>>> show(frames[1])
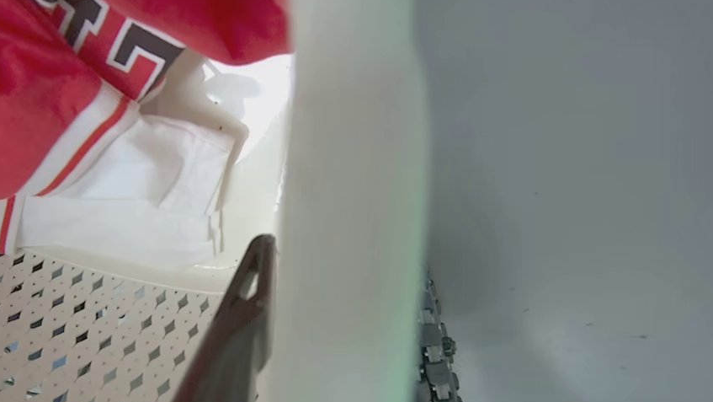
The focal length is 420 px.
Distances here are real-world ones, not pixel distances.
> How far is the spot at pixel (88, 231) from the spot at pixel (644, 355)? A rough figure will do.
Approx. 360 millimetres
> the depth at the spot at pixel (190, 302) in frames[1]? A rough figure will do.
Approx. 245 millimetres
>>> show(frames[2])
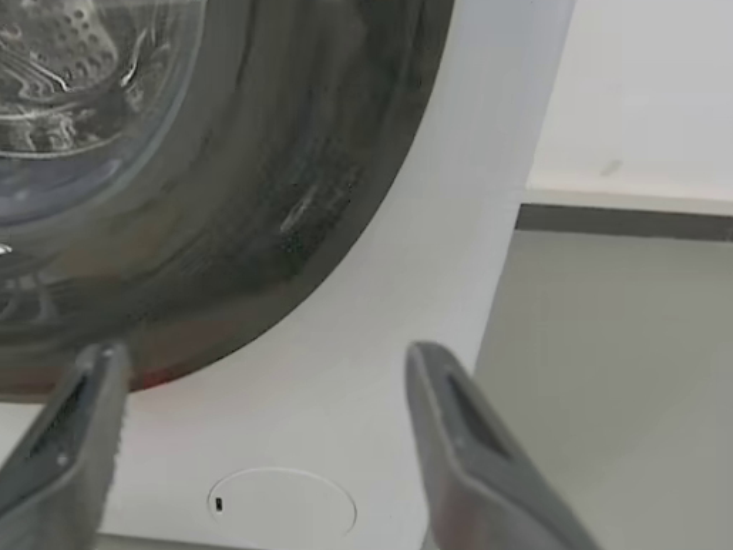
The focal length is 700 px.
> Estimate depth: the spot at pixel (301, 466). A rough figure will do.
Approx. 509 millimetres
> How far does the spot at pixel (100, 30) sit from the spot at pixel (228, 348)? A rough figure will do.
Approx. 182 millimetres
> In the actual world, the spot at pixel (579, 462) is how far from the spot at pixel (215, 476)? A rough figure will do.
Approx. 368 millimetres
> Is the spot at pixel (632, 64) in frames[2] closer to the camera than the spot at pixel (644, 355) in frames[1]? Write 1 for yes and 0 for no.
0
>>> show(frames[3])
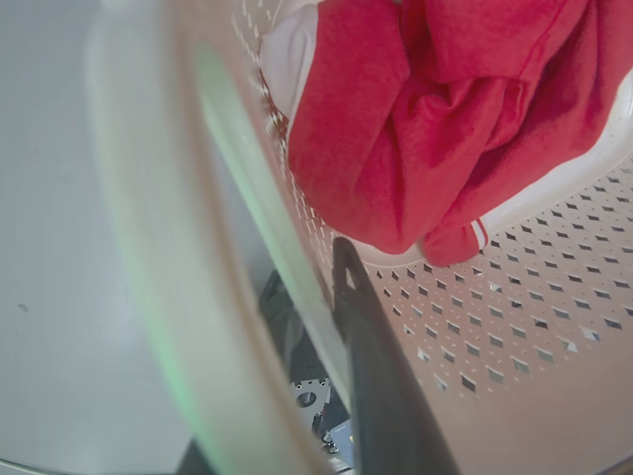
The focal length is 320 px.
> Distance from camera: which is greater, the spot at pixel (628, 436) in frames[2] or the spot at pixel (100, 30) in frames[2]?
The spot at pixel (628, 436) in frames[2]
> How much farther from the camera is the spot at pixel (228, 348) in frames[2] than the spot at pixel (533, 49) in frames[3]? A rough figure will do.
249 millimetres
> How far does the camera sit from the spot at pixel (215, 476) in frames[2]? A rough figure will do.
Approx. 520 millimetres
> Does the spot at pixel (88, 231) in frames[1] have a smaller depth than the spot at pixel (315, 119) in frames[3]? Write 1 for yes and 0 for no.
0
